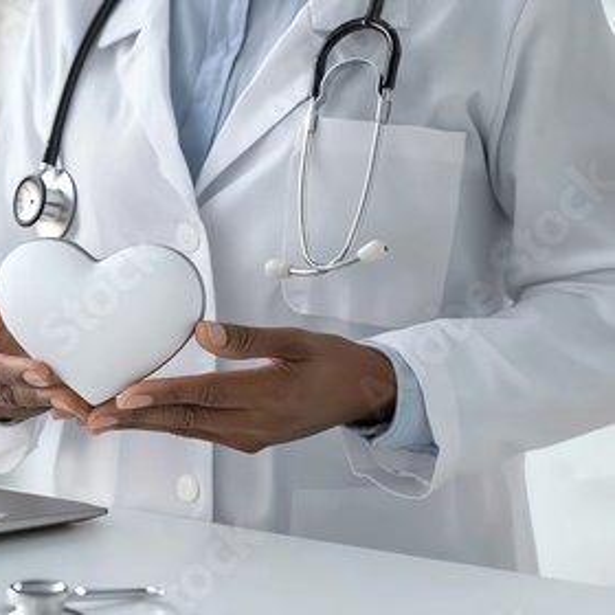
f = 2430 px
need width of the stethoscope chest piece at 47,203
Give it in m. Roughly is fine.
About 0.05 metres.
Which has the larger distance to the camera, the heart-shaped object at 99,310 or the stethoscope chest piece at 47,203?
The stethoscope chest piece.
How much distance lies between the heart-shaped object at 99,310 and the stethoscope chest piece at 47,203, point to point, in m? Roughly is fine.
About 0.23 metres.
